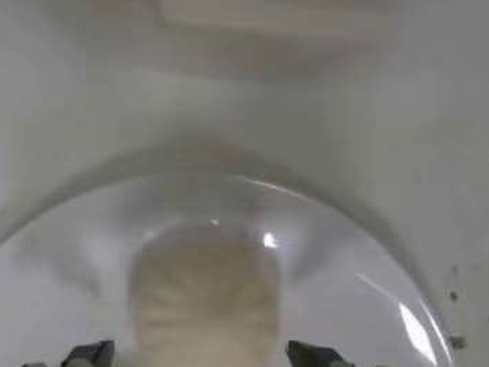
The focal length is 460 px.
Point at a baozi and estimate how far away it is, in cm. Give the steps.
Pixel: (204, 310)
Edge pixels: (128, 306), (279, 306)
Apparent span = 279 - 128 = 151 px
Physical span: about 8.6 cm
Depth = focal length * physical span / apparent span = 460 * 8.6 / 151 = 26.2 cm
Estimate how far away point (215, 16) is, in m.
0.277
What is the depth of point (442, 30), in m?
0.297
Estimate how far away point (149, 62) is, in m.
0.270
